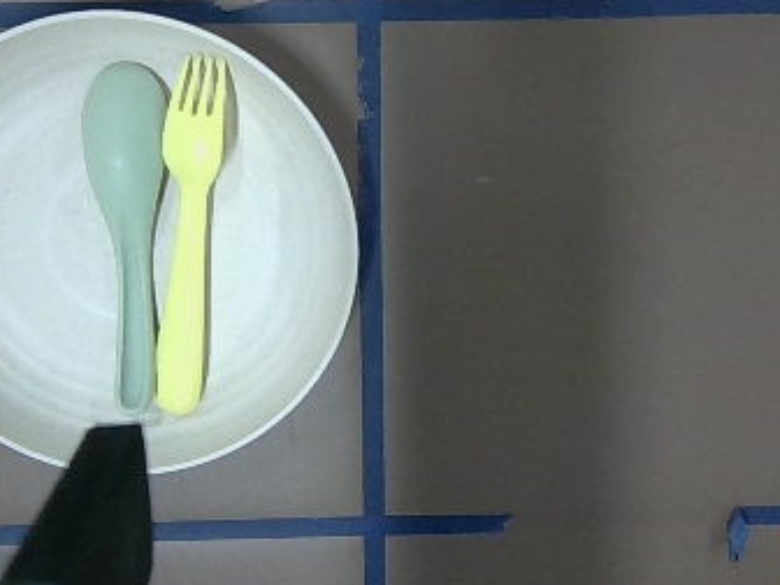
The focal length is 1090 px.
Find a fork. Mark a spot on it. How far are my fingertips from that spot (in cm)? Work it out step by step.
Where the fingertips would meet: pixel (471, 447), depth ~ 15.9 cm
Fork: pixel (196, 105), depth ~ 44.3 cm
Forward = object depth - fingertip depth = 44.3 - 15.9 = 28.4 cm
Right of the fingertips ~ -9.2 cm
Down from the fingertips ~ -7.1 cm
Straight-line distance = sqrt(forward**2 + right**2 + down**2) = sqrt(28.4**2 + (-9.2)**2 + (-7.1)**2) = 30.7 cm
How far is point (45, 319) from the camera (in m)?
0.478
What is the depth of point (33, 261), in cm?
47.3
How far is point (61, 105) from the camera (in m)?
0.457
